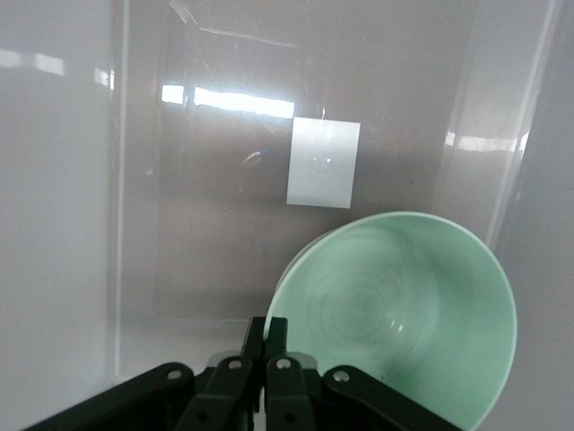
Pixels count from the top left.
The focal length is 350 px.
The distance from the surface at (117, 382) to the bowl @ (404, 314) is 0.176 meters.
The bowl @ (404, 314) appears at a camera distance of 0.202 meters.
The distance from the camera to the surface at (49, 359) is 0.194 meters.
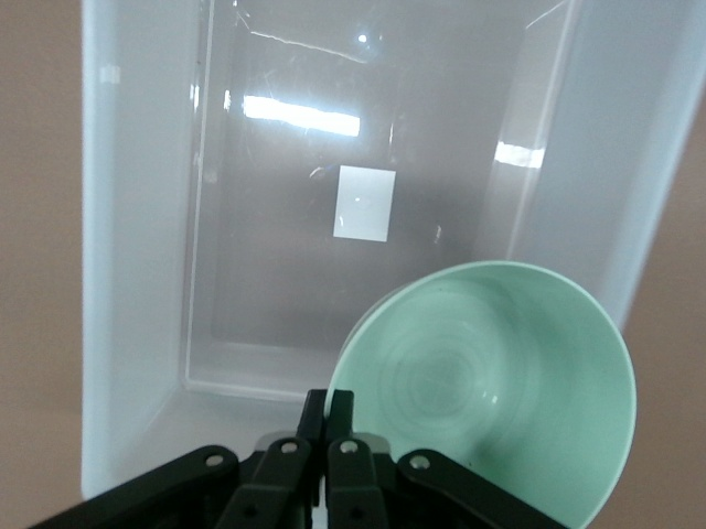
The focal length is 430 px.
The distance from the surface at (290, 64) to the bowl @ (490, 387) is 0.215 meters.
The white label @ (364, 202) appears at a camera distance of 0.278 meters.
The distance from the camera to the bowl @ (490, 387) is 0.206 meters.
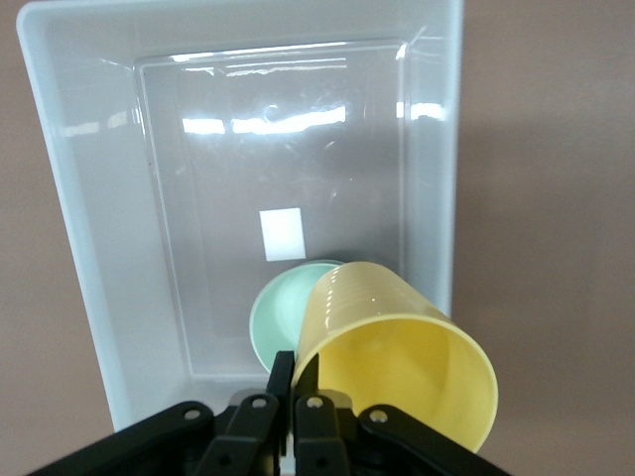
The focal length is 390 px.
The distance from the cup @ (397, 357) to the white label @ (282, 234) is 0.169 meters.
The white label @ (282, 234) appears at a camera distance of 0.342 meters.
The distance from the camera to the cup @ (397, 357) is 0.207 meters.
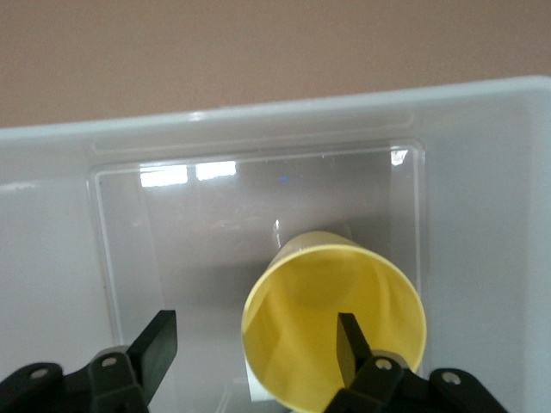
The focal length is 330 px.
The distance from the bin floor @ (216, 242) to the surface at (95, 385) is 0.132 meters.
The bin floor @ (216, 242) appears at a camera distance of 0.225 meters.
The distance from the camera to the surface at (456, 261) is 0.193 meters.
